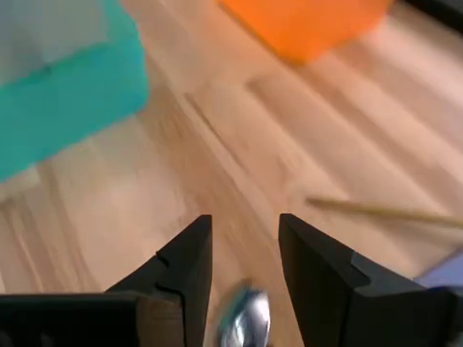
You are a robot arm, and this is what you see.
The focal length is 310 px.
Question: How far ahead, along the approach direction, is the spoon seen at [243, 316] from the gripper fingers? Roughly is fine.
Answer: approximately 2 in

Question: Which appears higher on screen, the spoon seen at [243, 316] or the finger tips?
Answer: the finger tips

